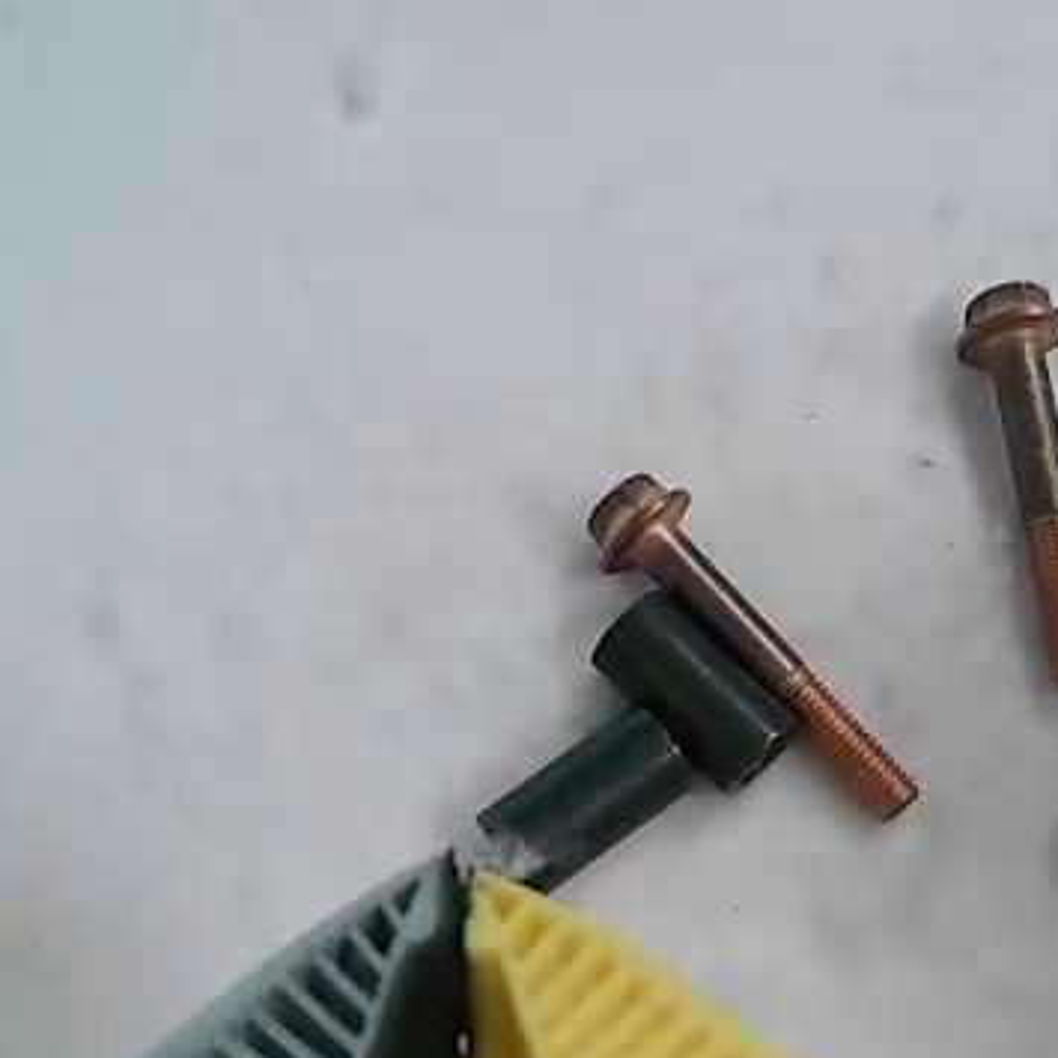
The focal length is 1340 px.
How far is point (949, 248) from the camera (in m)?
0.27
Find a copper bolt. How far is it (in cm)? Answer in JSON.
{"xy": [639, 534], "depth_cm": 25.0}
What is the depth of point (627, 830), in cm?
23.3
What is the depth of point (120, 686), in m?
0.26
